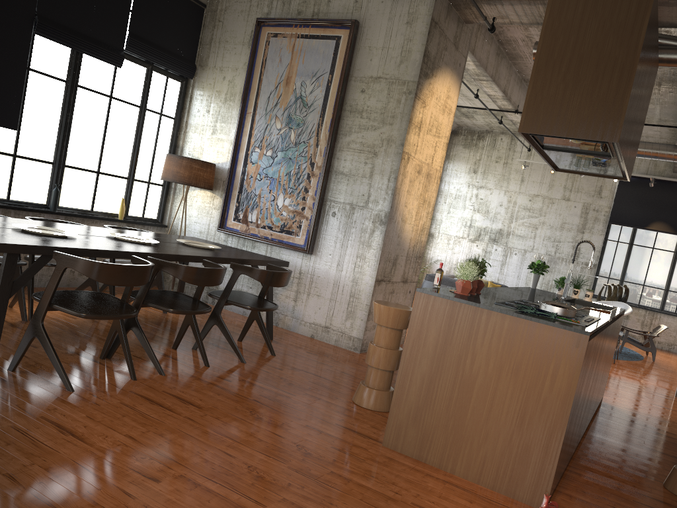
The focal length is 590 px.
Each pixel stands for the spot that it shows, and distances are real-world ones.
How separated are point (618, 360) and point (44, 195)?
1072 centimetres

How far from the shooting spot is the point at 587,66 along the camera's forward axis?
155 inches

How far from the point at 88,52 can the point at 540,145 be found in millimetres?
5833

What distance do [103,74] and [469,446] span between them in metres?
6.67

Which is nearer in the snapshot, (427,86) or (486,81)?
(427,86)

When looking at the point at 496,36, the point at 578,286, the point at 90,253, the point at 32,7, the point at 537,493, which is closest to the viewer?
the point at 537,493

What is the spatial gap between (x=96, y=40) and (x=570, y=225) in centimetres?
1366

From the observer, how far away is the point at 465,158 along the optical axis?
725 inches

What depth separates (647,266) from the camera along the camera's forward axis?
16.0m

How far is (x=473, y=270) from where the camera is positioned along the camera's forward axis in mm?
4686

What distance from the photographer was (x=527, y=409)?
403cm

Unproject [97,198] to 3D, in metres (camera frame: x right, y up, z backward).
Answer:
(-3.35, 1.03, -8.15)

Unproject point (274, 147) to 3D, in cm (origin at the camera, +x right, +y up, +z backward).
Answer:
(-90, 176, -823)

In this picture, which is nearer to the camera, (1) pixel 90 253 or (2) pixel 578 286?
(1) pixel 90 253

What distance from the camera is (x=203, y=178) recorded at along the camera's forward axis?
8.31m

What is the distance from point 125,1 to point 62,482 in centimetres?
675

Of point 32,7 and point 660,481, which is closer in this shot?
point 660,481

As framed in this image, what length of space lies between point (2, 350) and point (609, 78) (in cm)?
511

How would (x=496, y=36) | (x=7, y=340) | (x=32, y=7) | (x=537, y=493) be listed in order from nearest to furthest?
(x=537, y=493) < (x=7, y=340) < (x=32, y=7) < (x=496, y=36)

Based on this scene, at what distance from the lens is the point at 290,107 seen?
8.11 m

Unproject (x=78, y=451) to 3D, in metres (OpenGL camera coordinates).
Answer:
(-1.53, -1.05, -3.46)

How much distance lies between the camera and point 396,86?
742 centimetres

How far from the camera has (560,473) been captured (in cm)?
438
